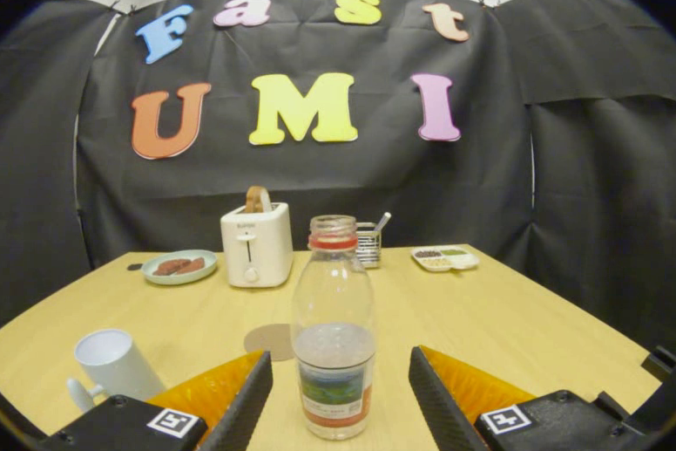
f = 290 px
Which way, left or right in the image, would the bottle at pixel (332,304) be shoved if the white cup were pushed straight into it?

right

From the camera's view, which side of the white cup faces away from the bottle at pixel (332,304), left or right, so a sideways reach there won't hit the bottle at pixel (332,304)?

left

